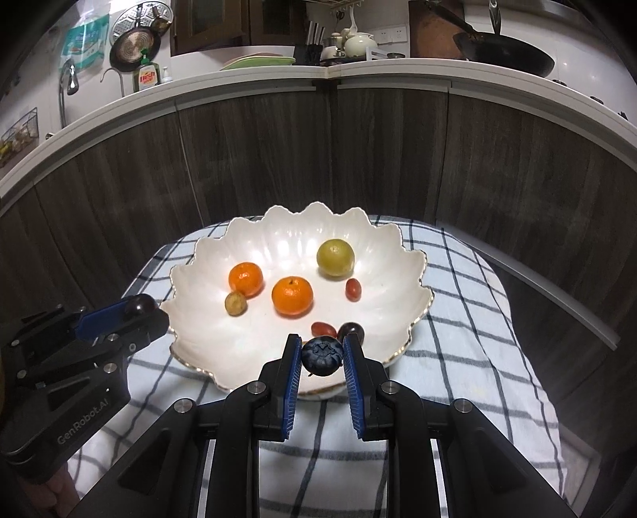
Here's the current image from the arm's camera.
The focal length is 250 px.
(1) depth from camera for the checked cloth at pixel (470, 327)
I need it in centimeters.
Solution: Around 24.4 centimeters.
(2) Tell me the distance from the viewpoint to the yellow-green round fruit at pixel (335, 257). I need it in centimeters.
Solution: Around 29.7 centimeters.
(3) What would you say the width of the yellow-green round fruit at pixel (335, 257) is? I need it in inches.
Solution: Around 1.9 inches.
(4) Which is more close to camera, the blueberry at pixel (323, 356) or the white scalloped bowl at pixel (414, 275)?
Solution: The blueberry.
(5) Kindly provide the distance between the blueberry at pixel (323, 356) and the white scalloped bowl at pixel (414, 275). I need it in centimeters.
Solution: Around 17.1 centimeters.
